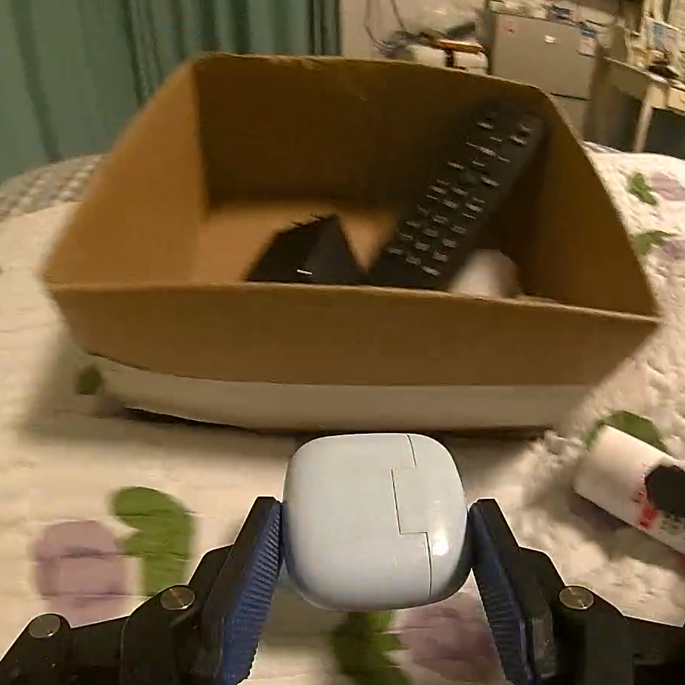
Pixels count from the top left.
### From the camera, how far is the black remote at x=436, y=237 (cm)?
23.3

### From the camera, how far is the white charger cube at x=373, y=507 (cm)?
10.7

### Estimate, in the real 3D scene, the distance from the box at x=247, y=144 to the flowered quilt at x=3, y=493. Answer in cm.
23.8

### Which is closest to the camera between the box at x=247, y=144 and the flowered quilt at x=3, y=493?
flowered quilt

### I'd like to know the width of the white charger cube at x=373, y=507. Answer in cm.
4.4

